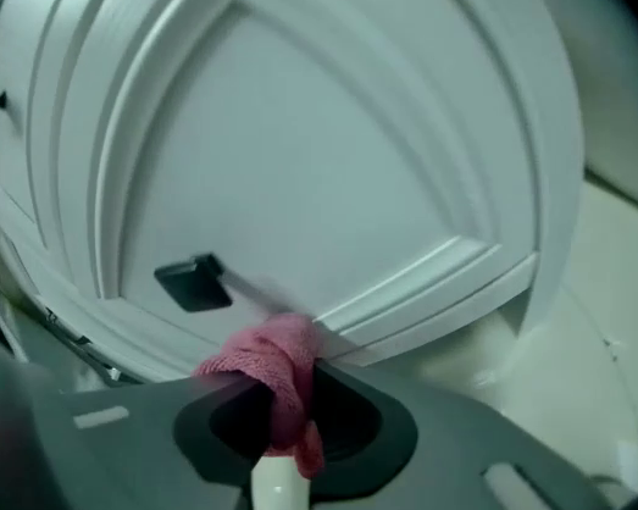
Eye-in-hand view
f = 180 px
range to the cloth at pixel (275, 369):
7.8 centimeters
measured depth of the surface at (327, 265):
9.4 centimeters
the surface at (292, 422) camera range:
7.3 centimeters
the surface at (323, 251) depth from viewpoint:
9.0 centimeters
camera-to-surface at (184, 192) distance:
7.1 centimeters
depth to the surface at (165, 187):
6.8 centimeters
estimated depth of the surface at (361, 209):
8.0 centimeters
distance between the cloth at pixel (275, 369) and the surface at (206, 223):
7.8 centimeters
